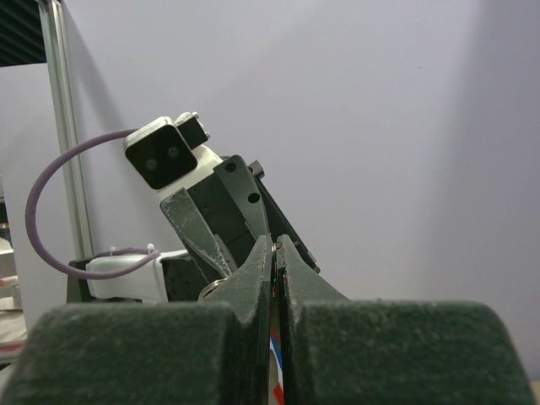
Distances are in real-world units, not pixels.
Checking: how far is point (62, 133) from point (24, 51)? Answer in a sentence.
Point (62, 133) and point (24, 51) are 98.1 in apart.

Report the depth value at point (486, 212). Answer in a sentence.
Point (486, 212) sits 28.4 in from the camera.

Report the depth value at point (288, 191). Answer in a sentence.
The distance from the camera to point (288, 191) comes out to 28.1 in.

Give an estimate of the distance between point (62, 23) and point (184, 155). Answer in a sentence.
The real-world distance between point (62, 23) and point (184, 155) is approximately 25.7 in.

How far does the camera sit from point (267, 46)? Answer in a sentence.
From where the picture was taken, point (267, 46) is about 26.9 in away.

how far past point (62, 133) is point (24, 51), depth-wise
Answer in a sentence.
The additional distance from the camera to point (24, 51), beyond point (62, 133), is 69.5 in.

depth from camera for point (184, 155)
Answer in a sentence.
Along the camera's viewing axis, point (184, 155) is 9.9 in out.

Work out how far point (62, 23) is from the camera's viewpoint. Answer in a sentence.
Point (62, 23) sits 26.4 in from the camera.

